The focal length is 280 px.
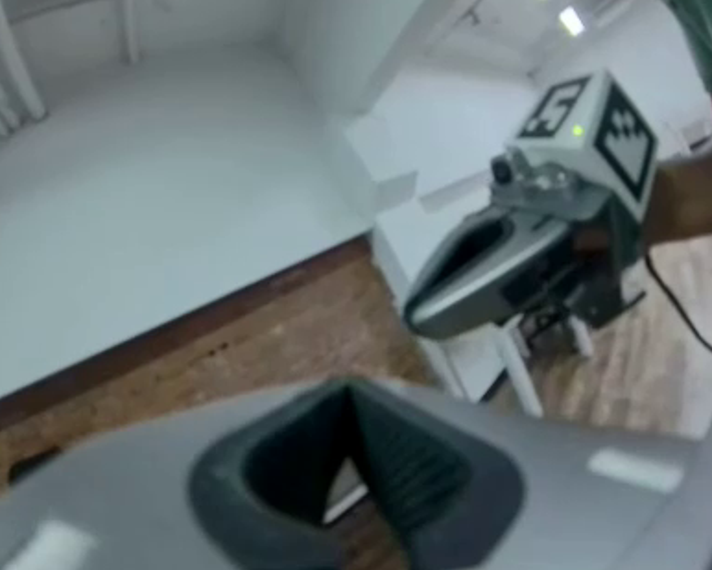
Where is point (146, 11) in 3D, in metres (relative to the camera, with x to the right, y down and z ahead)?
(-1.261, -1.580, 0.934)

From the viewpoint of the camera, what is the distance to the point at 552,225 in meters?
0.137

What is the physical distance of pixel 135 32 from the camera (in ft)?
3.323

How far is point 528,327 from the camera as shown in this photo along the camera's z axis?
223.0 centimetres

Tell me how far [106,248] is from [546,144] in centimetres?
156.8

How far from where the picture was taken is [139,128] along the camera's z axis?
46.04 inches

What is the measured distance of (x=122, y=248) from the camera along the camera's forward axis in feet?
3.533

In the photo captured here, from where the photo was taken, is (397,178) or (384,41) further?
(397,178)

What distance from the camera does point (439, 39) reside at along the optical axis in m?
2.553

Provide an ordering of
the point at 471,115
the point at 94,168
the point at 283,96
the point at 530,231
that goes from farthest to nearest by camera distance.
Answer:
the point at 471,115 → the point at 283,96 → the point at 94,168 → the point at 530,231

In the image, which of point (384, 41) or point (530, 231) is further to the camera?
point (384, 41)

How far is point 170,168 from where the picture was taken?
1236mm

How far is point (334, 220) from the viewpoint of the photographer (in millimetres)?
1636

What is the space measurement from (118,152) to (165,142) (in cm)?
26.1

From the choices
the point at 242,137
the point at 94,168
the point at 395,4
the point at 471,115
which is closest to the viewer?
the point at 395,4

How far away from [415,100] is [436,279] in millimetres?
2859

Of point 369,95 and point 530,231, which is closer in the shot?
point 530,231

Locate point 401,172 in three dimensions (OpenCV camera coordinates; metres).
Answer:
(0.292, -0.705, 1.668)

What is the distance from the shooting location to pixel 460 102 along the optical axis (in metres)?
2.749

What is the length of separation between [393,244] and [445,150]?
4.205 ft

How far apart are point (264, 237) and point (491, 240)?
4.517 feet

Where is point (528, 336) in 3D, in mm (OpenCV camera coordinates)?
(1392, 452, 2120)

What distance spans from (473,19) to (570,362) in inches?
136.16
